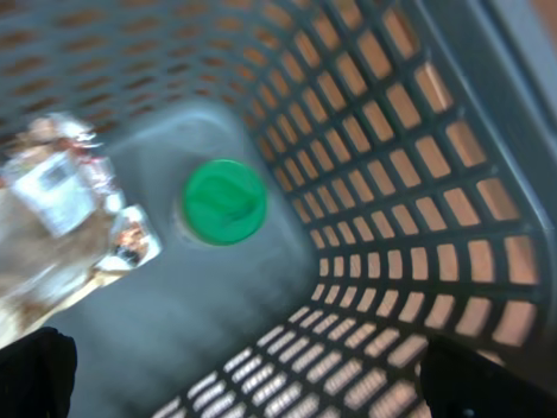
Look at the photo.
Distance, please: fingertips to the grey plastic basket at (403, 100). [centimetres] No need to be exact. 19 centimeters.
